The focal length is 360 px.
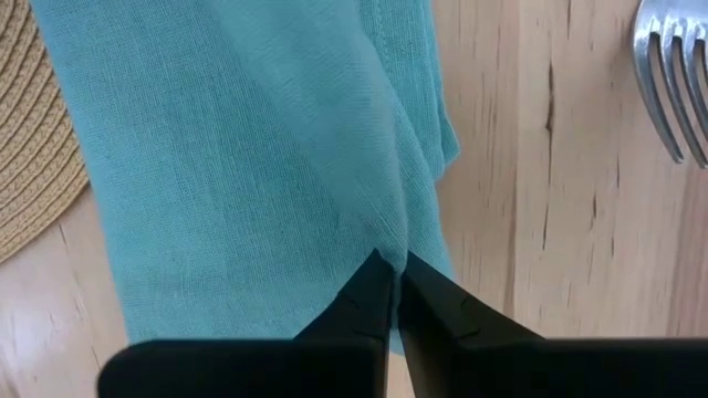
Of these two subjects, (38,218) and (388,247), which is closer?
(388,247)

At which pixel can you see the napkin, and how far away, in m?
(389, 245), 0.107 m

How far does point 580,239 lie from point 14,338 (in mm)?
235

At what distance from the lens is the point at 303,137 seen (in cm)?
12.2

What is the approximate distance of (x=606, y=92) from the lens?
120 mm

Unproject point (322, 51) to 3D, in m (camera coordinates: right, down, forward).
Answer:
(-0.010, -0.046, 0.111)

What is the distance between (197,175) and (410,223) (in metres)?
0.078

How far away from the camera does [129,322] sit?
141 mm

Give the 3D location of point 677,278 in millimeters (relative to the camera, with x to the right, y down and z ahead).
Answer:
(121, 29, 134)

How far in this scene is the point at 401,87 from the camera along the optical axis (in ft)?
0.395

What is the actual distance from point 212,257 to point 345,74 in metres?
0.082

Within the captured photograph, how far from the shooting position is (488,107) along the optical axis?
12.3 centimetres

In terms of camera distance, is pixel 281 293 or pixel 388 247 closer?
pixel 388 247

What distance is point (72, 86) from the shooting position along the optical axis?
124 mm

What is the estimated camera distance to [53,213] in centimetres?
13.7

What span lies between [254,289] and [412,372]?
0.244 feet

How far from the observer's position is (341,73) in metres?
0.111
